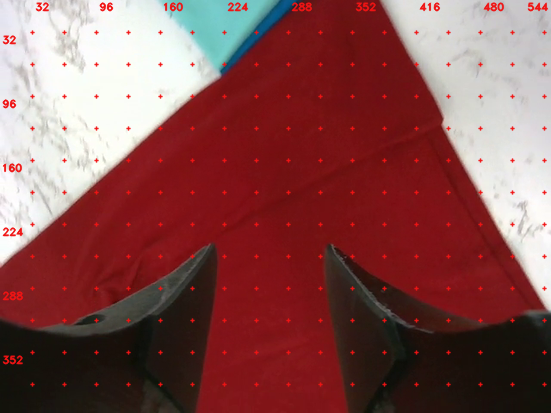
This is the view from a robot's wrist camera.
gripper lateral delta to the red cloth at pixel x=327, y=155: right 0.045 m
